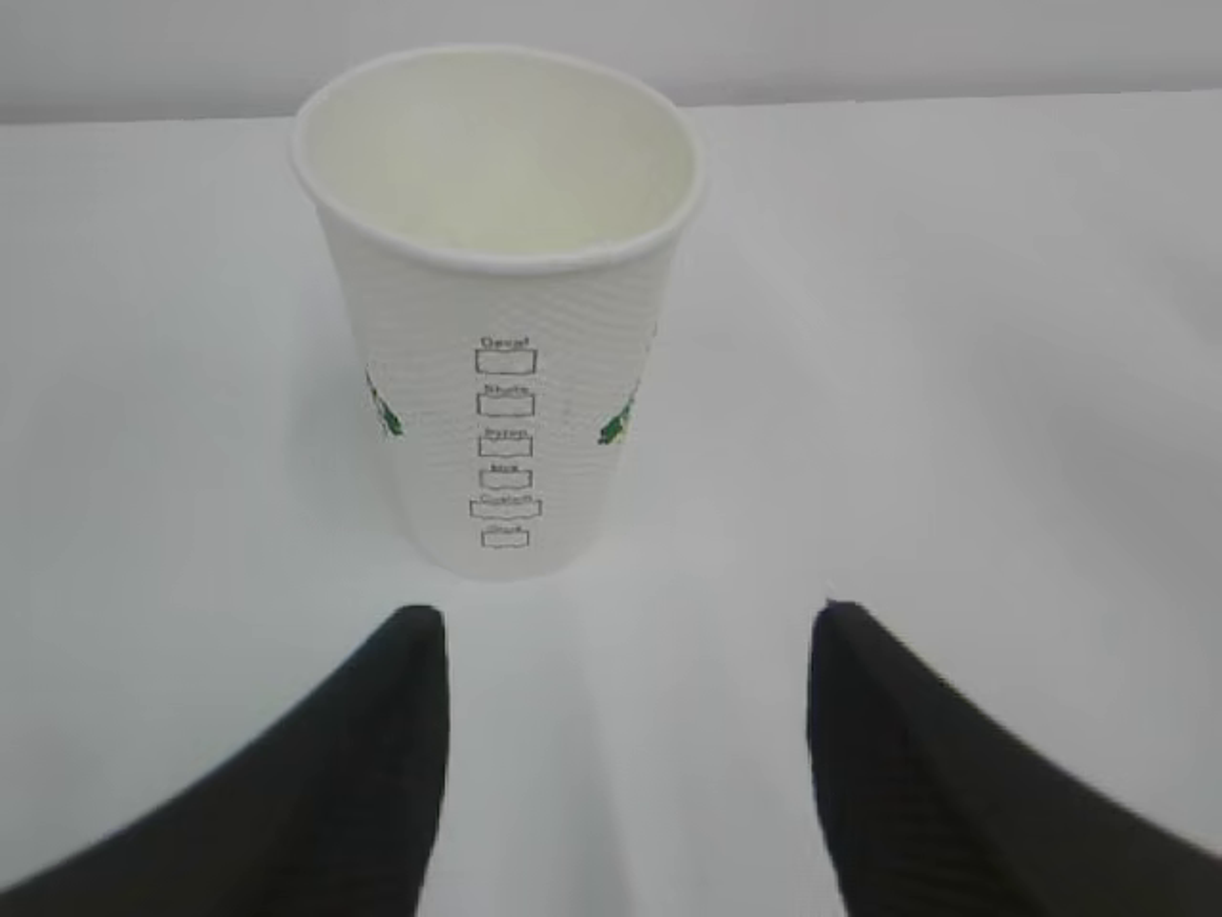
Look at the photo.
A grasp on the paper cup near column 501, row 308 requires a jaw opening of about 7.2cm.
